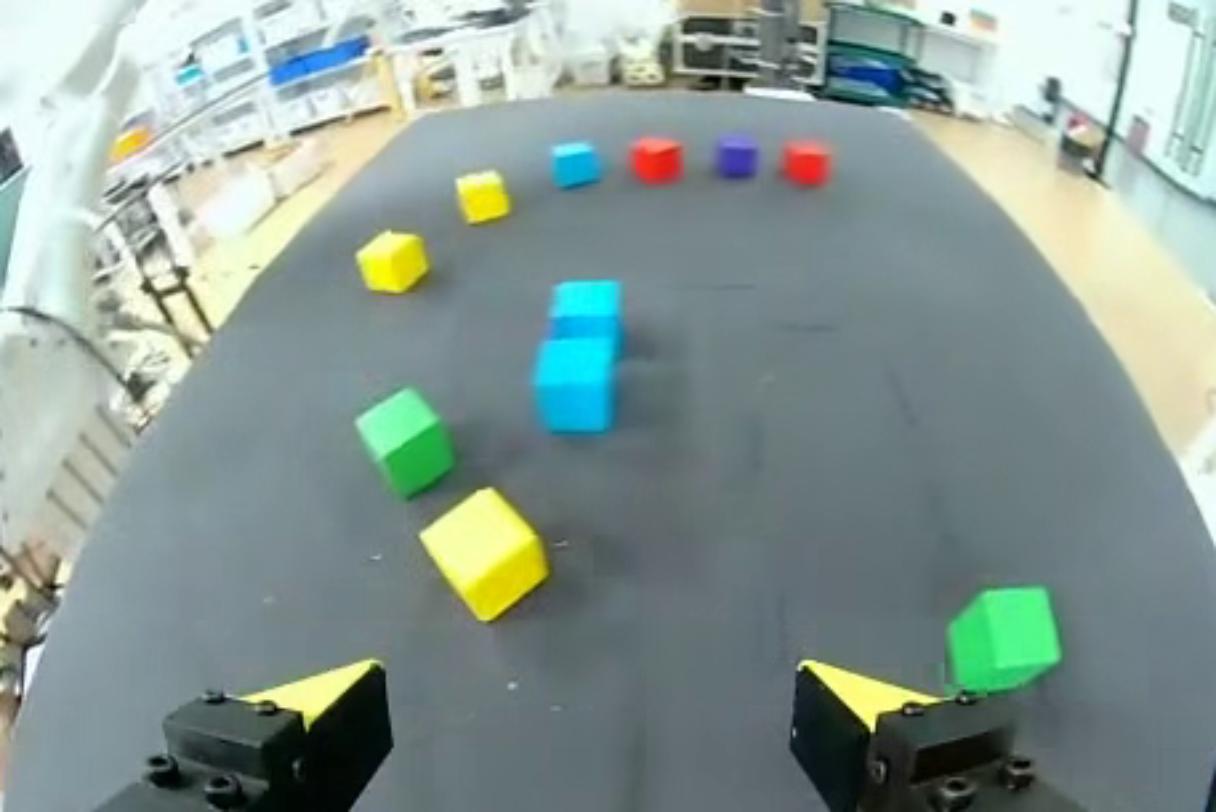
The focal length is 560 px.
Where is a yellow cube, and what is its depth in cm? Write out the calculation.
Position in the image: (482, 544)
Opposite edges: (455, 510), (522, 596)
Size in the image = sqrt((522 - 455)^2 + (596 - 510)^2) = 109 px
Real size ≈ 3.9 cm
Depth = focal length * real size / size in the image = 560 * 3.9 / 109 = 20.0 cm
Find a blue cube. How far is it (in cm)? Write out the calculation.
Position in the image: (578, 366)
Opposite edges: (574, 339), (574, 432)
Size in the image = 432 - 339 = 93 px
Real size ≈ 4.2 cm
Depth = focal length * real size / size in the image = 560 * 4.2 / 93 = 25.3 cm
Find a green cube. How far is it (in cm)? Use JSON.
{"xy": [408, 440], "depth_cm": 22.1}
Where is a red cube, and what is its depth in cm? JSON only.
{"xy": [655, 153], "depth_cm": 40.4}
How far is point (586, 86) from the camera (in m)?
3.187
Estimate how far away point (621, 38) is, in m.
3.057
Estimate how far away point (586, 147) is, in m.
0.412
